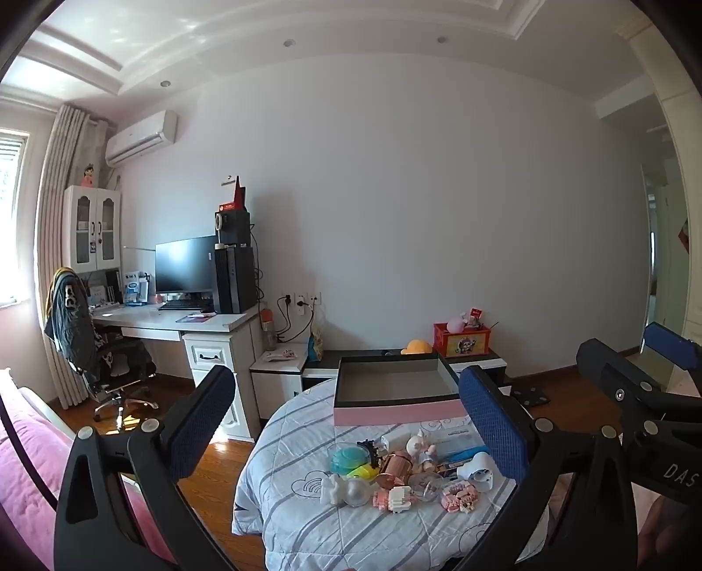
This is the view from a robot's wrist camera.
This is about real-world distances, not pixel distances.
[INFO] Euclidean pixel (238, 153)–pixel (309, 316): 1.3 m
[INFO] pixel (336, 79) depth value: 1.6 m
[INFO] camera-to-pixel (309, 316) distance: 1.8 m
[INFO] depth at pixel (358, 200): 1.7 m
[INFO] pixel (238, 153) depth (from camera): 1.7 m
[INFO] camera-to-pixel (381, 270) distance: 1.7 m
